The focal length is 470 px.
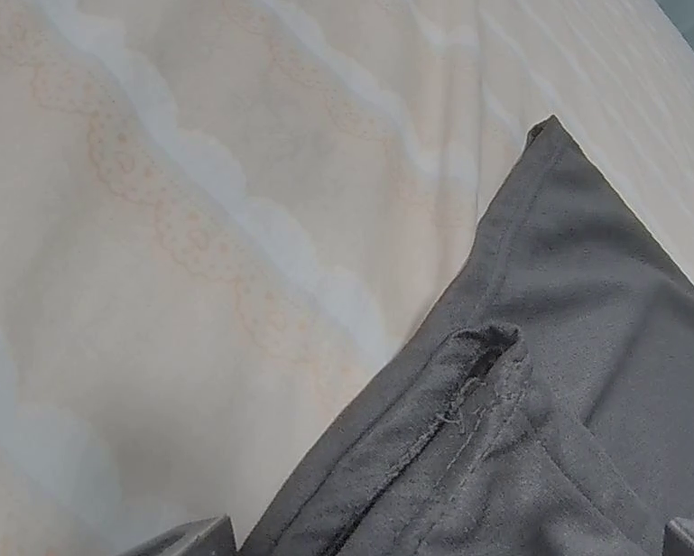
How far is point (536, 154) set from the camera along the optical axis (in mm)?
215

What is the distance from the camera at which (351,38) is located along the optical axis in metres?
0.186

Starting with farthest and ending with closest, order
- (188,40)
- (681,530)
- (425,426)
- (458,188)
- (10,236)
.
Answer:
(458,188) → (188,40) → (425,426) → (10,236) → (681,530)

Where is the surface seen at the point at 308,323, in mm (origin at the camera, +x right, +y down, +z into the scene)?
(-11, 12, 127)

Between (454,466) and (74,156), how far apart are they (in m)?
0.126

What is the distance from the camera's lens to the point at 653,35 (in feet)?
1.940

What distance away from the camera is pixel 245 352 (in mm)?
115

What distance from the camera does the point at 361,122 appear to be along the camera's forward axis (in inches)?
6.62

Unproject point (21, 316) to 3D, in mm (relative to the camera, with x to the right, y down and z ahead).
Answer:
(-70, 7, 92)

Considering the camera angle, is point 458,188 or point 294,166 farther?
point 458,188

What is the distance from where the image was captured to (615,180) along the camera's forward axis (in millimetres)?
265

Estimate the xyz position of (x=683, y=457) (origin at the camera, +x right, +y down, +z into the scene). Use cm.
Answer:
(15.9, 8.7, 17.8)

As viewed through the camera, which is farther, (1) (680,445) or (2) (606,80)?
(2) (606,80)

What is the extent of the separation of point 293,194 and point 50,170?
6.6 cm

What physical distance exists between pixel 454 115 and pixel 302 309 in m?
0.118

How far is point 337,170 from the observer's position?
15.4 cm

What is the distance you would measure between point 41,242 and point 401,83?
0.146 metres

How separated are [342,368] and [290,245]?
3.8cm

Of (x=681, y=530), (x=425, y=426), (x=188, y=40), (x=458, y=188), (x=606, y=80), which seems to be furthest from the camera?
(x=606, y=80)

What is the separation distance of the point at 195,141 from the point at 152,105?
1.6cm

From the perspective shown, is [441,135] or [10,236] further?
[441,135]

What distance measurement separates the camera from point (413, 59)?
0.661 ft

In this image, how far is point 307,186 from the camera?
0.476 feet
